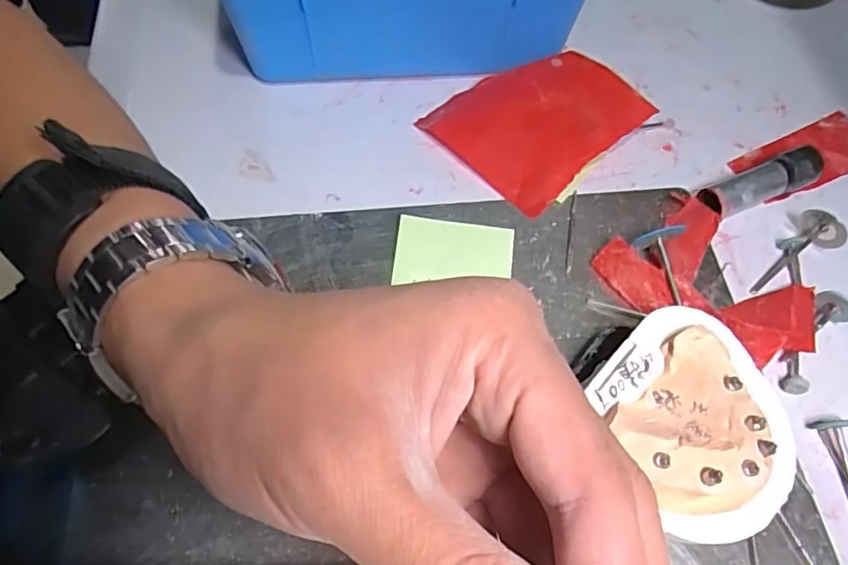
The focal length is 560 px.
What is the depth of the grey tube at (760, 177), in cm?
26.0
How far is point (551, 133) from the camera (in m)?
0.26
